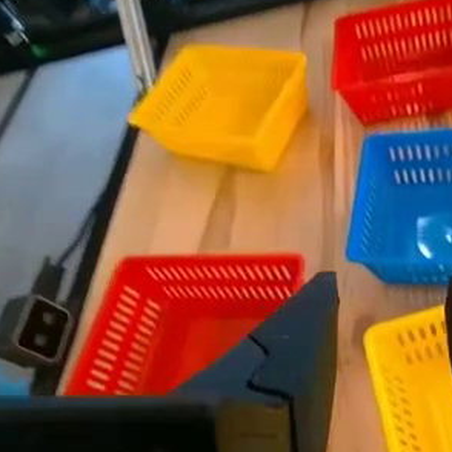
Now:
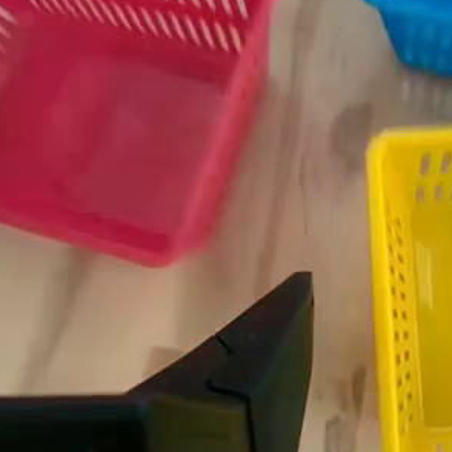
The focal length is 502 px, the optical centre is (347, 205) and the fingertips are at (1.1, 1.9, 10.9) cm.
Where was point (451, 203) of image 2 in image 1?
[429, 361]
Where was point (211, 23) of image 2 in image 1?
[272, 287]
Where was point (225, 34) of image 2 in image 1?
[280, 291]
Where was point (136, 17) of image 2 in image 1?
[229, 292]
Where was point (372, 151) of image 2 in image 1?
[366, 336]
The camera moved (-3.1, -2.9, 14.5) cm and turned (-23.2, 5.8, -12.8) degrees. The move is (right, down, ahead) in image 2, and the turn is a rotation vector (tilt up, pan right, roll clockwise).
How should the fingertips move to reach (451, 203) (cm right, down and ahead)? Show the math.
Same point in image 1: (429, 361)
Lens distortion: small
Without the rotation = (429, 361) rotated by (23.2, -5.8, 12.8) degrees = (362, 162)
Shift in x = 362 - 451 = -89 px
Pixels from centre = 362 - 347 = 15 px
Depth = (focal length × move right - pixels from centre × move ahead) / shift = (502 × (-3.1) - 15 × 14.5) / (-89) = (-1556.2 - 217.5) / (-89) = -1773.7 / (-89) = 19.9 cm
Right of the camera = (x - centre x) × depth / focal length = (451 - 347) × 19.9 / 502 = 4.1 cm
Down from the camera = (y - centre y) × depth / focal length = (203 - 205) × 19.9 / 502 = -0.1 cm
Offset = (right, down, depth) - fingertips = (4.1, -0.1, 19.9) - (1.1, 1.9, 10.9) = (3.0, -2.0, 9.0) cm
Between the fingers? no
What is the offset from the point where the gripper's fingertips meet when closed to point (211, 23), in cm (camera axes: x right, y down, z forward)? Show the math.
Same point in image 1: (272, 287)
Lens distortion: small
Without the rotation = (272, 287) rotated by (23.2, -5.8, 12.8) degrees = (223, 56)
Shift in y = 56 - 23 = 33 px
Pixels from centre = 56 - 205 = -149 px
Depth = (focal length × move down - pixels from centre × move ahead) / shift = (502 × (-2.9) - (-149) × 14.5) / 33 = (-1455.8 - (-2160.5)) / 33 = 704.7 / 33 = 21.4 cm
Right of the camera = (x - centre x) × depth / focal length = (211 - 347) × 21.4 / 502 = -5.8 cm
Down from the camera = (y - centre y) × depth / focal length = (23 - 205) × 21.4 / 502 = -7.8 cm
Offset = (right, down, depth) - fingertips = (-5.8, -7.8, 21.4) - (1.1, 1.9, 10.9) = (-6.9, -9.7, 10.5) cm
Between the fingers? no
